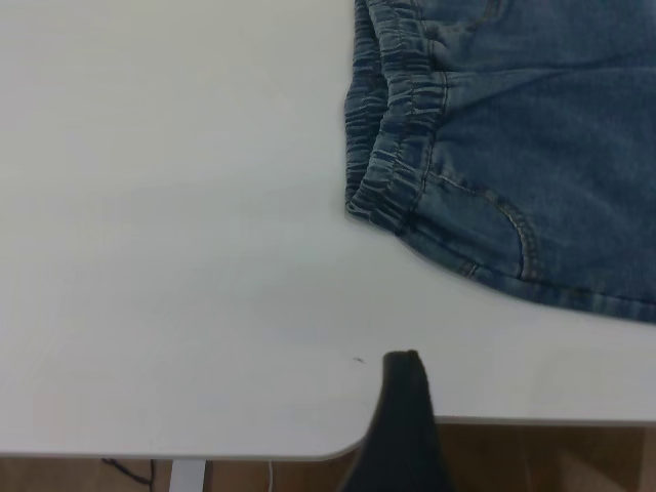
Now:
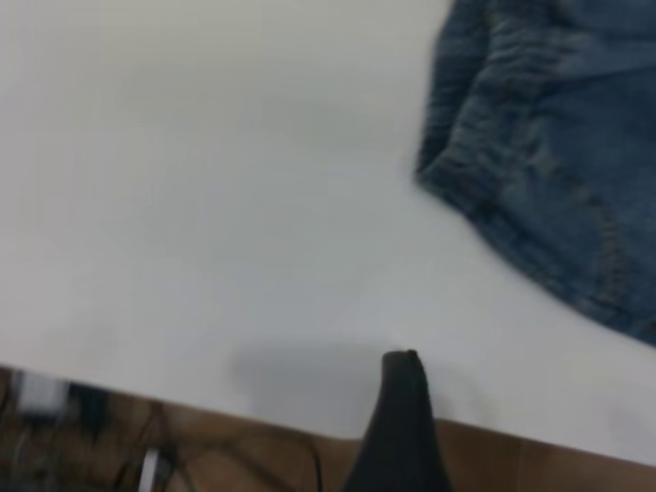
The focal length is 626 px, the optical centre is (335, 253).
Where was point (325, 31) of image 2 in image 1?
[255, 113]
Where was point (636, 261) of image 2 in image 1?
[546, 243]
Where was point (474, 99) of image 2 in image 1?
[383, 135]
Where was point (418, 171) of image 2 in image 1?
[348, 203]
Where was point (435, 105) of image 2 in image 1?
[353, 150]
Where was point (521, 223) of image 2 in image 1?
[443, 227]
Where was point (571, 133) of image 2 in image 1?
[468, 150]
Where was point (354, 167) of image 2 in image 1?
[294, 209]
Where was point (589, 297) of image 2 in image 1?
[515, 279]
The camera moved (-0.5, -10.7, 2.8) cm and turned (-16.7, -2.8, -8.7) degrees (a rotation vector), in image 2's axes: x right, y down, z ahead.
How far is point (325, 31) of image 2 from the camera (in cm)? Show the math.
In image 1: (255, 113)
Lens distortion: small
Corrected for the turn = (255, 113) rotated by (16.7, 2.8, 8.7) degrees = (318, -106)
Shift in y = -106 - 31 = -137 px
Pixels from centre = -106 - 253 = -359 px
Depth = (focal length * move down - pixels from centre * move ahead) / shift = (626 * (-10.7) - (-359) * 2.8) / (-137) = (-6698.2 - (-1005.2)) / (-137) = -5693 / (-137) = 41.6 cm
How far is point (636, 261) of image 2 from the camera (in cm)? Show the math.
In image 1: (546, 243)
Lens distortion: small
Corrected for the turn = (546, 243) rotated by (16.7, 2.8, 8.7) degrees = (604, 90)
Shift in y = 90 - 261 = -171 px
Pixels from centre = 90 - 253 = -163 px
Depth = (focal length * move down - pixels from centre * move ahead) / shift = (626 * (-10.7) - (-163) * 2.8) / (-171) = (-6698.2 - (-456.4)) / (-171) = -6241.8 / (-171) = 36.5 cm
